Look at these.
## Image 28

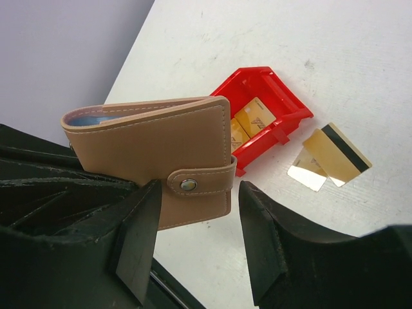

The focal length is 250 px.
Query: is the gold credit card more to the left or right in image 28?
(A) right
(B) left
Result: (A)
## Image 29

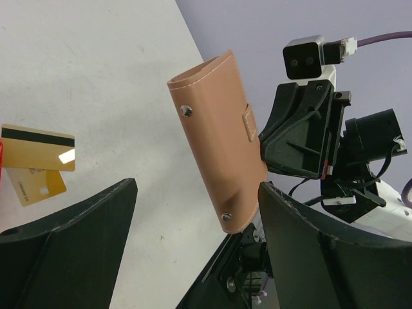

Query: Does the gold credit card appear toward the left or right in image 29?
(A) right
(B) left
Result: (B)
